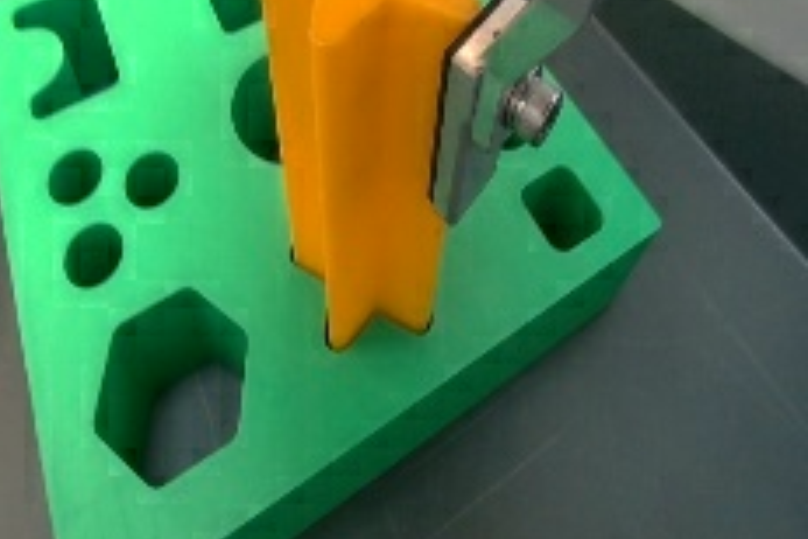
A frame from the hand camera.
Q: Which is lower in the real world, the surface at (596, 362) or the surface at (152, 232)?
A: surface at (596, 362)
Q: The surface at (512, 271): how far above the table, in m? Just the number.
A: 0.049
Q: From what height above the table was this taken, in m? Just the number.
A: 0.228
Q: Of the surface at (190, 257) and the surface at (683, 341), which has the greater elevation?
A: surface at (190, 257)
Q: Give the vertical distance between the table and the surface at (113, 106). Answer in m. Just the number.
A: 0.050
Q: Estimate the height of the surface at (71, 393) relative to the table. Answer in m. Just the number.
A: 0.051
